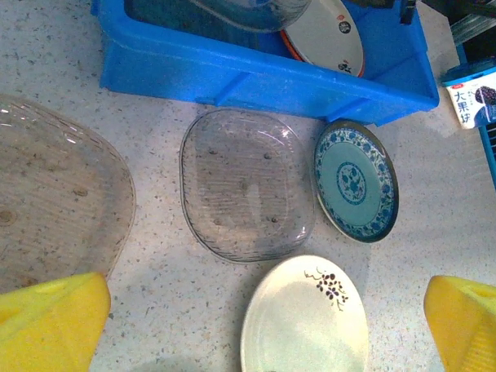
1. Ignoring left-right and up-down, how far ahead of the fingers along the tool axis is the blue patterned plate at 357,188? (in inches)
Approx. 11.0in.
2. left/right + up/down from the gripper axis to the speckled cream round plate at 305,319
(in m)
It's 0.039m to the right and 0.192m down.
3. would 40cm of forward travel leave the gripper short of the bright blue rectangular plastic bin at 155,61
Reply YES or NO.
NO
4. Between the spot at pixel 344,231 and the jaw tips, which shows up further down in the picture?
In the picture, the jaw tips appear further down.
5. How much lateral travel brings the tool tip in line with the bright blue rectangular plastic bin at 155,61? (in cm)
About 7.7cm to the left, I think.
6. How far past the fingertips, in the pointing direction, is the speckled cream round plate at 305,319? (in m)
Roughly 0.144m ahead of the tips.
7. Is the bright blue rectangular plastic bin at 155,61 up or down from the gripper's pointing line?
The gripper should go up.
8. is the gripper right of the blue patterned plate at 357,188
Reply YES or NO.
NO
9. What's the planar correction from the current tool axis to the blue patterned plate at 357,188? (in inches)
It's 4.5in to the right and 4.8in down.
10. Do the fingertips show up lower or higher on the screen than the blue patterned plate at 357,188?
In the photo, the fingertips appear lower than the blue patterned plate at 357,188.
